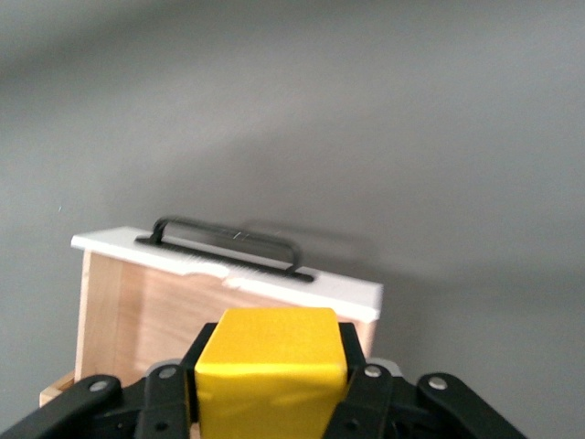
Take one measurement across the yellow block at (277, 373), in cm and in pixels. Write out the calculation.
Physical span ≈ 4.7 cm
Edges: (196, 373), (346, 373)
Span in pixels = 346 - 196 = 150 px
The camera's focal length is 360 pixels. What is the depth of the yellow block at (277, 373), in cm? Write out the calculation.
Distance = focal length × physical span / span in pixels = 360 × 4.7 / 150 = 11.3 cm
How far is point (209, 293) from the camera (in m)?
0.397
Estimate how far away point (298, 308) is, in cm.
15.1
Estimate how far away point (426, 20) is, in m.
0.401
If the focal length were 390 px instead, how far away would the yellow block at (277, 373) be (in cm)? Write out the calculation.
Distance = focal length × physical span / span in pixels = 390 × 4.7 / 150 = 12.2 cm
